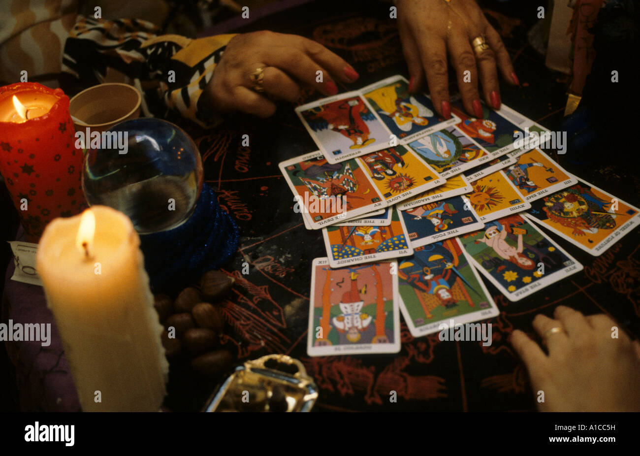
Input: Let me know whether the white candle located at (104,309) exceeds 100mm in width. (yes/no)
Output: No.
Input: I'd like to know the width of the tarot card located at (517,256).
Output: 68mm
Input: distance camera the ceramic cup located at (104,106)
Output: The ceramic cup located at (104,106) sits about 626mm away.
